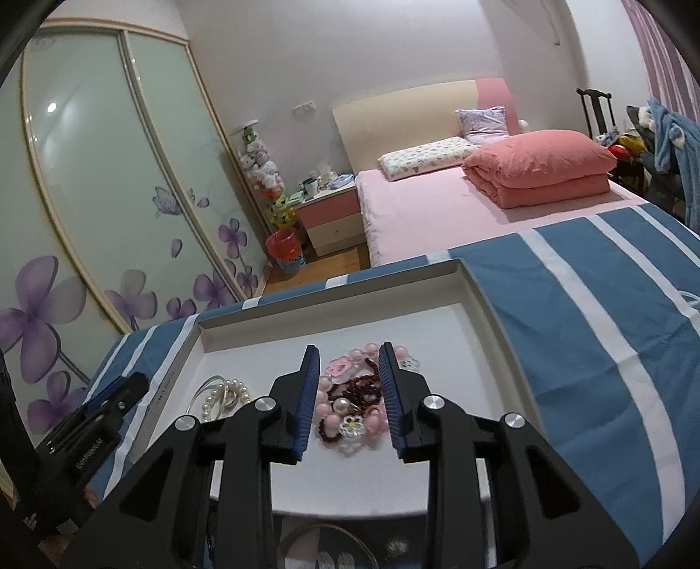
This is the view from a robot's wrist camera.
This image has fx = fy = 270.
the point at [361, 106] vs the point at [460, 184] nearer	the point at [460, 184]
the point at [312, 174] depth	205 centimetres
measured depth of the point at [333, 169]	203 centimetres
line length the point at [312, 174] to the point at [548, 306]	212 centimetres
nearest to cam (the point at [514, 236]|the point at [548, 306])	the point at [548, 306]
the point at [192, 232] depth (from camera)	135 centimetres
